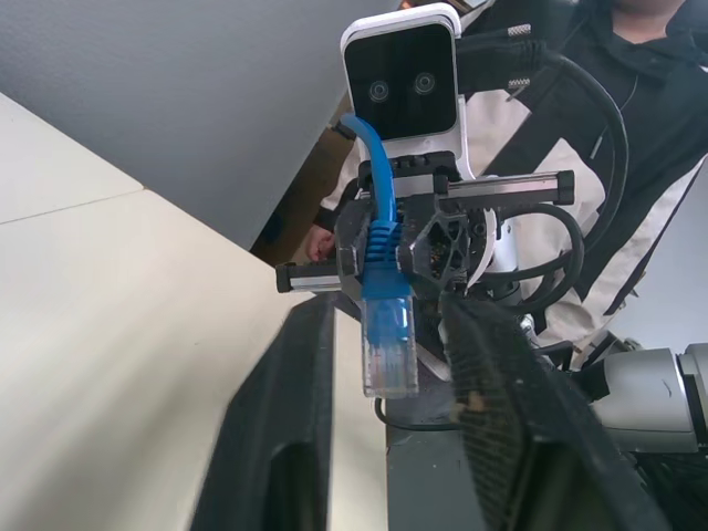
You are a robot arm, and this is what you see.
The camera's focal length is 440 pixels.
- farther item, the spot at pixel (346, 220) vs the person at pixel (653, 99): person at pixel (653, 99)
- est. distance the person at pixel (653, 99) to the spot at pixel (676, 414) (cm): 67.2
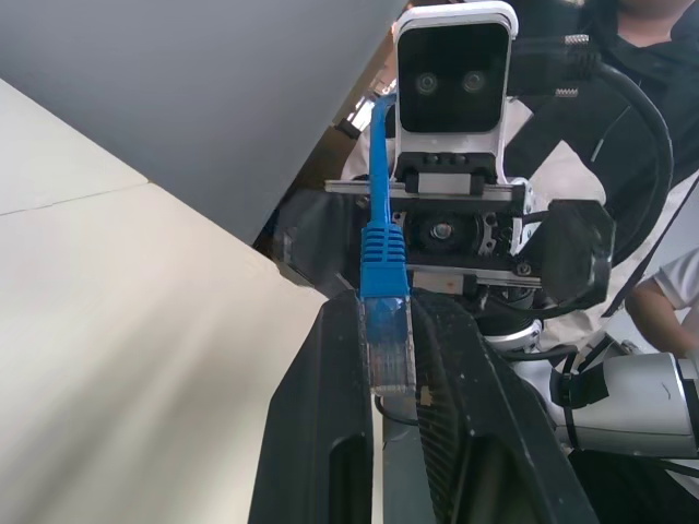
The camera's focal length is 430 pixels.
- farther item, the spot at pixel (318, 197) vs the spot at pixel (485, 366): spot at pixel (318, 197)
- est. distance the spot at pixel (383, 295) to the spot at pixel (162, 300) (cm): 35.3
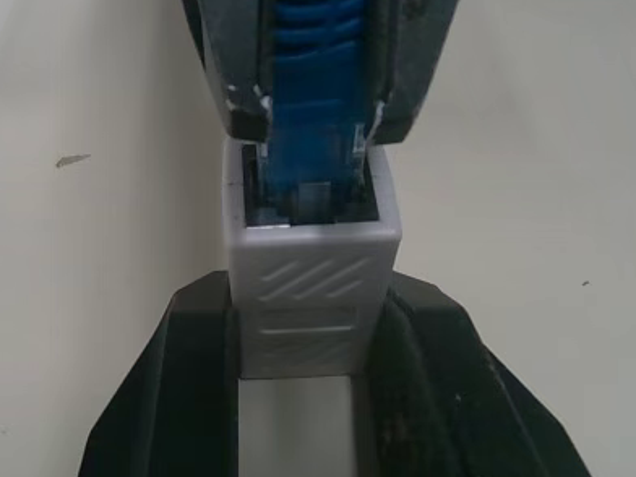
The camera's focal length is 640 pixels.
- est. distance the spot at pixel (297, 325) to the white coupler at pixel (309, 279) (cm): 1.0
